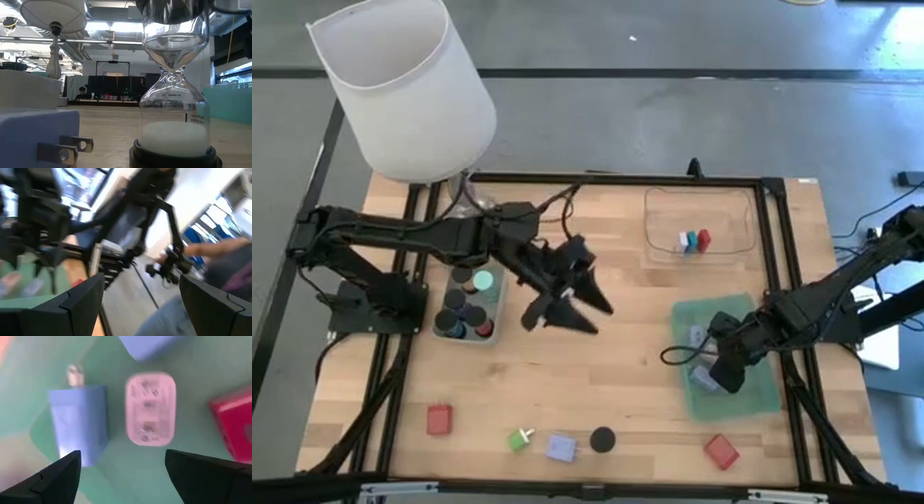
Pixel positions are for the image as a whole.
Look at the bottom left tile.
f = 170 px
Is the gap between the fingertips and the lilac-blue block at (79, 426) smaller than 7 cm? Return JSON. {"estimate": true}
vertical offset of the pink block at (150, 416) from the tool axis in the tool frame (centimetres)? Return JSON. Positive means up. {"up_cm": 2.8}
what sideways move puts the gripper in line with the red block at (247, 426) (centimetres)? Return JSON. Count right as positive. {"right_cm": 7.2}
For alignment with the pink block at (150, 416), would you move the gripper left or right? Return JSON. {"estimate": "right"}
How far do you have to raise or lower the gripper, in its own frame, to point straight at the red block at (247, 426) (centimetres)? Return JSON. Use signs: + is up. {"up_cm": 2.1}
